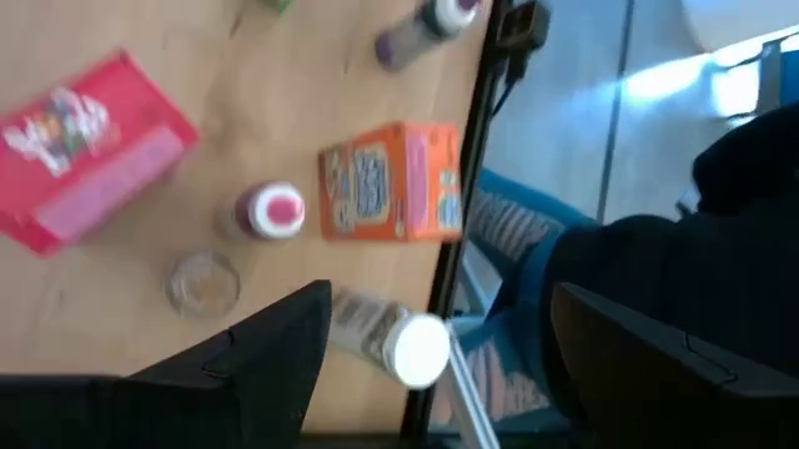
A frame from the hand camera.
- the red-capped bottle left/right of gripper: Left.
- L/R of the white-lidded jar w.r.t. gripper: Left.
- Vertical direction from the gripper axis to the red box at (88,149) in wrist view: Up.
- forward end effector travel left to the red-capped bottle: 10.2 centimetres.
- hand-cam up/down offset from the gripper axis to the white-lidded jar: 9.4 centimetres down.
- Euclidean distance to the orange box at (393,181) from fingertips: 13.9 centimetres.
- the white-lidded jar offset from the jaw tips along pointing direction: 11.4 centimetres.
